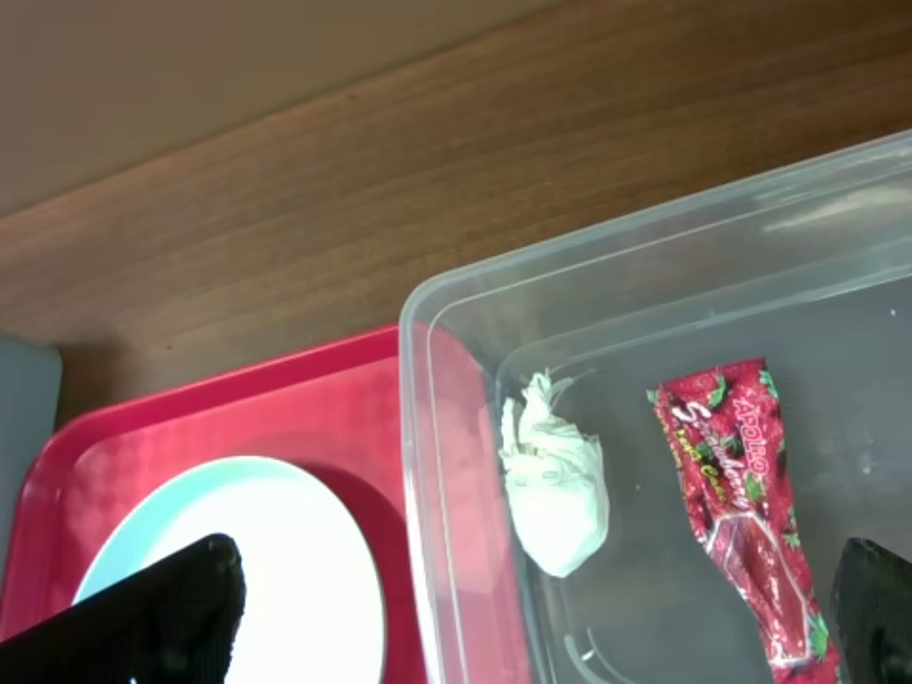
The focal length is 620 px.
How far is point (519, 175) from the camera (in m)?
0.382
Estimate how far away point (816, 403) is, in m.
0.285
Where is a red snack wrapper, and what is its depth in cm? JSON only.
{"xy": [719, 405], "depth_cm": 28.2}
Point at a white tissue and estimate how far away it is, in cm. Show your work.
Pixel: (550, 455)
Endpoints: (536, 373), (571, 571)
Span in pixels = √((571 - 536)² + (571 - 373)²) = 201 px
True span ≈ 9.1 cm
Distance from the camera = focal length × true span / span in pixels = 620 × 9.1 / 201 = 28.1 cm
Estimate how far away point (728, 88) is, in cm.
36.7
